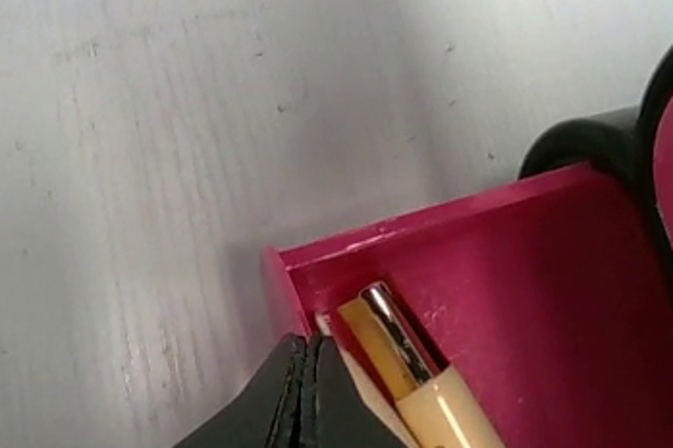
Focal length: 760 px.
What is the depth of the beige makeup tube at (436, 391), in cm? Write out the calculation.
True span ≈ 1.8 cm
Opposite edges: (399, 415), (459, 377)
Span in pixels = √((459 − 399)² + (415 − 377)²) = 71 px
Depth = focal length × true span ÷ span in pixels = 760 × 1.8 ÷ 71 = 19.3 cm
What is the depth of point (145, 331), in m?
0.20
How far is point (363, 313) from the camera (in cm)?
19.2
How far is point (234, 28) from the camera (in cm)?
22.4
